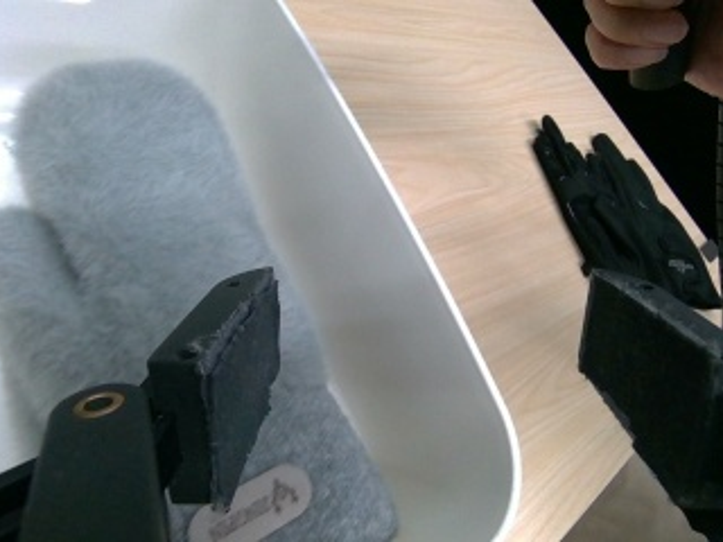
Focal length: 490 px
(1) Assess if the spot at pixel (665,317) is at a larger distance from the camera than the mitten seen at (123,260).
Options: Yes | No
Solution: No
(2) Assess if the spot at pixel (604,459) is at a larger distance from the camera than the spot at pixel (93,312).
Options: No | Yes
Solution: Yes
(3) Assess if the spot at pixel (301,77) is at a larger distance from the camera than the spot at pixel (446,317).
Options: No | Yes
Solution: Yes
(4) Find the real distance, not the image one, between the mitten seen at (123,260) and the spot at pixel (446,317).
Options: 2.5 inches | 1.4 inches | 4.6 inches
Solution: 4.6 inches
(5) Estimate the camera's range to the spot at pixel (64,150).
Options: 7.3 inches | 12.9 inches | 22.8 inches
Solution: 7.3 inches
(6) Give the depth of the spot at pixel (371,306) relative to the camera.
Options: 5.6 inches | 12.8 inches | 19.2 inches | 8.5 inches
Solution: 8.5 inches
